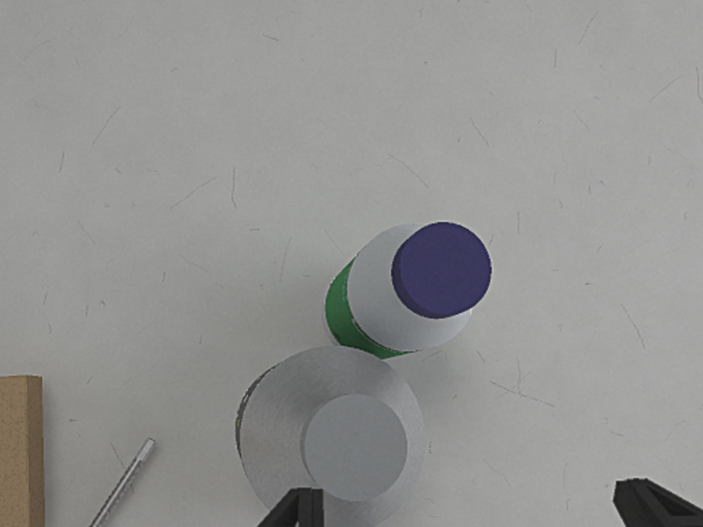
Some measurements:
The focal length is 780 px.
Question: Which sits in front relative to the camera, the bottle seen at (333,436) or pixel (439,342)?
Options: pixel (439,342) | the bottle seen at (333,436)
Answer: the bottle seen at (333,436)

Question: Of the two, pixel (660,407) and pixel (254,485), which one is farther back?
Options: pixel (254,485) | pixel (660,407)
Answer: pixel (660,407)

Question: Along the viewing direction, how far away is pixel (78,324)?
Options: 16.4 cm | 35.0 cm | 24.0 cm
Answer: 35.0 cm

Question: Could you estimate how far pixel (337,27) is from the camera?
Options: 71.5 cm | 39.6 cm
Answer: 39.6 cm

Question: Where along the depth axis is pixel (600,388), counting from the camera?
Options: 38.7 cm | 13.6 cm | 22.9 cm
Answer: 38.7 cm

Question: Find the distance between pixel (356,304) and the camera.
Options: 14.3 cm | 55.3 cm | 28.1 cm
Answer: 28.1 cm

